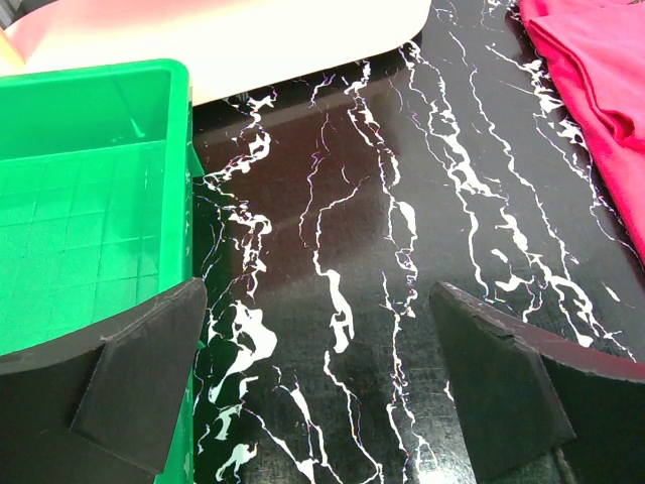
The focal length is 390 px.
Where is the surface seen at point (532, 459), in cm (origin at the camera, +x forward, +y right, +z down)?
(8.0, 4.3, 4.4)

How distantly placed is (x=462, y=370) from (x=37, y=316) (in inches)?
9.33

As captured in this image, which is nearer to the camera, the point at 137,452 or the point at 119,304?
the point at 137,452

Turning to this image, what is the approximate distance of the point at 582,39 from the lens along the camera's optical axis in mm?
340

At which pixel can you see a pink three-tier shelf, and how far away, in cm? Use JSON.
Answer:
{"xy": [232, 40], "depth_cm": 32.5}

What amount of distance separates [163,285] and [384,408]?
12.8 centimetres

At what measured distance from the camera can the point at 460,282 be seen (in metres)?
0.244

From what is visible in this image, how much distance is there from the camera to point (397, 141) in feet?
1.002

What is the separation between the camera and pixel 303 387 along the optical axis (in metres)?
0.213

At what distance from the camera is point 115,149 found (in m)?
0.293

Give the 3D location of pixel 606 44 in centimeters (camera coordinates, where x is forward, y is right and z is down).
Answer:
(33.5, 24.3, -17.3)

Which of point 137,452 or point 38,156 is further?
point 38,156

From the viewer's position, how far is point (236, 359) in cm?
22.1

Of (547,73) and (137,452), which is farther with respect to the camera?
(547,73)

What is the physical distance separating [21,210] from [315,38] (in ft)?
0.849

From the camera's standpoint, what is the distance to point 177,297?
4.93 inches

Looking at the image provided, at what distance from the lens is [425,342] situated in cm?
22.5

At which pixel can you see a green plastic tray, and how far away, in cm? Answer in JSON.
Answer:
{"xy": [81, 232], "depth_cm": 25.8}

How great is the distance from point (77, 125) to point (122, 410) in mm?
257
